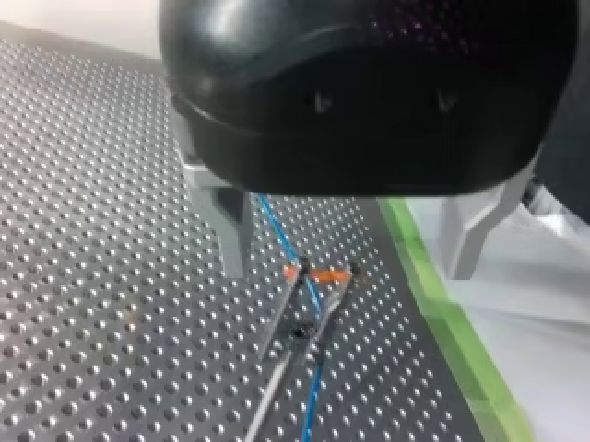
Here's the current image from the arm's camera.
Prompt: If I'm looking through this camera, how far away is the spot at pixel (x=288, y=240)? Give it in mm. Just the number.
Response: 553

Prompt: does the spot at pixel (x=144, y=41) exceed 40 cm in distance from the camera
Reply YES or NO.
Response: YES

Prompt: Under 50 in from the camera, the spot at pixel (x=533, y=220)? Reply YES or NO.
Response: YES

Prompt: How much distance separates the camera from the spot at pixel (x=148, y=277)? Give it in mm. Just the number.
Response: 452

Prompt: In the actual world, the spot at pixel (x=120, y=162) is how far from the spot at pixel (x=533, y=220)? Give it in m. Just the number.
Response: 0.614

